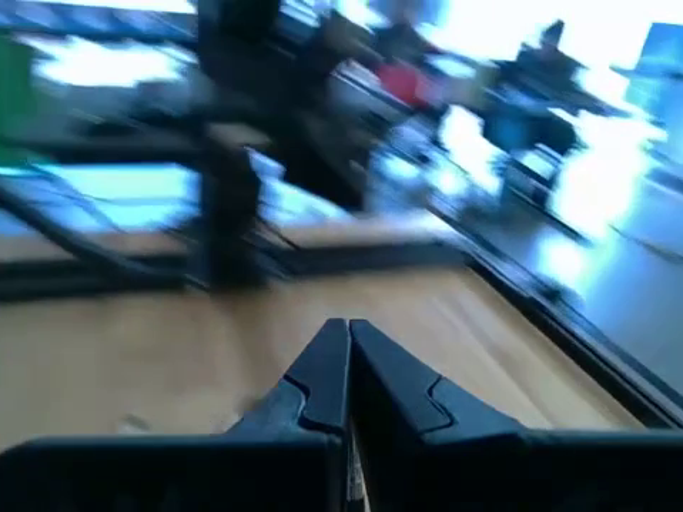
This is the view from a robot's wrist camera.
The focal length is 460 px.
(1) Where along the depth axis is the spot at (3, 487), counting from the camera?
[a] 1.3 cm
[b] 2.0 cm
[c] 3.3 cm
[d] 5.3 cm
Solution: [c] 3.3 cm
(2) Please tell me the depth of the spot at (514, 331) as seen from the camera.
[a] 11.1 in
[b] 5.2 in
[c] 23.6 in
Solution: [c] 23.6 in
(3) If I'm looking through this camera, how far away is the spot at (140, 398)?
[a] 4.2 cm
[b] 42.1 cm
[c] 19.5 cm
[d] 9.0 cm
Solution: [b] 42.1 cm
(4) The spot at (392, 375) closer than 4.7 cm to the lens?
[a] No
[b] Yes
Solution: [a] No
